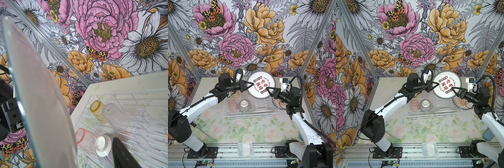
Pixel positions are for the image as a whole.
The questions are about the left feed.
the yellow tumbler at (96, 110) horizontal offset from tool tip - Right 4.4 cm
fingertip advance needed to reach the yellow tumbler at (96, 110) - 28.3 cm
